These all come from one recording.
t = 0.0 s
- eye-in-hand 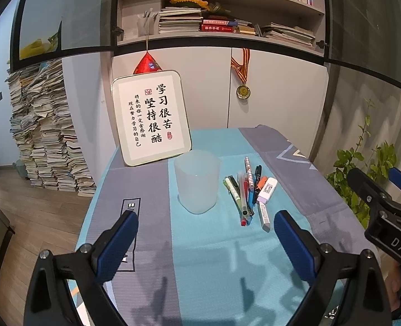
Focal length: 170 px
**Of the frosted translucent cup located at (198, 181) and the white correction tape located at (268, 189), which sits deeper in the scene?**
the white correction tape

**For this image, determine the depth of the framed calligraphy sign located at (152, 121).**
42.6cm

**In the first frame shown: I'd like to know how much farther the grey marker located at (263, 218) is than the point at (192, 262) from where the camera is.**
4.9cm

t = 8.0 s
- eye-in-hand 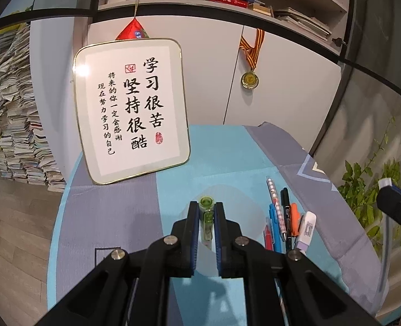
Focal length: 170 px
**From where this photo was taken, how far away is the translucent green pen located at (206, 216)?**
11.5cm

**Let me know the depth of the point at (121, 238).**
20.1cm

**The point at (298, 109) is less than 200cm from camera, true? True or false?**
true

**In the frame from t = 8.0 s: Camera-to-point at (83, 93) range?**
20.9cm

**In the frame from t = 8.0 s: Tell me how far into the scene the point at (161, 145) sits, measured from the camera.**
29.6cm

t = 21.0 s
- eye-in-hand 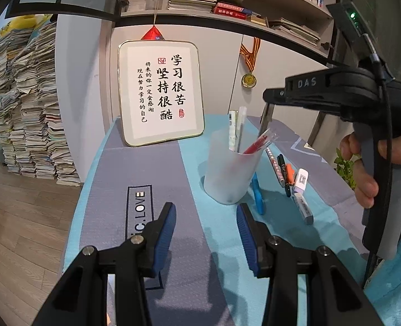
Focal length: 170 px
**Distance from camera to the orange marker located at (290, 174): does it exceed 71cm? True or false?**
false

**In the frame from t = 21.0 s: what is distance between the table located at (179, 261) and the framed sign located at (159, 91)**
32.3cm

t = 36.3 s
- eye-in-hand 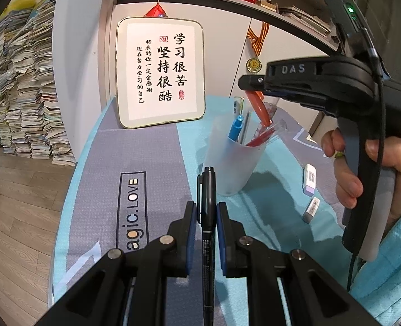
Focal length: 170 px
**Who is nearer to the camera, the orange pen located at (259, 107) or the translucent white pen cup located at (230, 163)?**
the orange pen

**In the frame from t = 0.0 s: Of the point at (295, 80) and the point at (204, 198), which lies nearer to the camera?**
the point at (204, 198)

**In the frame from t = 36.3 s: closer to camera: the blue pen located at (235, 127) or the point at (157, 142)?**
the blue pen located at (235, 127)

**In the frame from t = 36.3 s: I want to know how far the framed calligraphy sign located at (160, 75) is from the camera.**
30.7cm

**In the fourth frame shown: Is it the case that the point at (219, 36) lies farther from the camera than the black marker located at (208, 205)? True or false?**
true

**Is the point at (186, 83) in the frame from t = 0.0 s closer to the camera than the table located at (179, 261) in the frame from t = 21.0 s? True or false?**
false

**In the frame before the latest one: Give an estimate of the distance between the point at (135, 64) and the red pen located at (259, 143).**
30.3cm

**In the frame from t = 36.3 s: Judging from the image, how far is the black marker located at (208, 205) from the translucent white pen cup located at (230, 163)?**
9.4cm

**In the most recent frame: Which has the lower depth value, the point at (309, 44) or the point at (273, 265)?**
the point at (273, 265)

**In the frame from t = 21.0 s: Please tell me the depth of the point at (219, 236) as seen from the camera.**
20.6cm

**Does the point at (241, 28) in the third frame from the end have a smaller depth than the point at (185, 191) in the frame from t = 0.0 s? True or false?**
false

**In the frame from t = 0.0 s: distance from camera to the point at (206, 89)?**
68.5cm

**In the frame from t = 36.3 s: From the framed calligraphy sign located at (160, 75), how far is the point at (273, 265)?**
35.1cm

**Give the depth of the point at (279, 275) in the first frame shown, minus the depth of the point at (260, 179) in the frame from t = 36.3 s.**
-8.4cm

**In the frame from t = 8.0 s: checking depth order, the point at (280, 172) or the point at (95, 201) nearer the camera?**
the point at (95, 201)

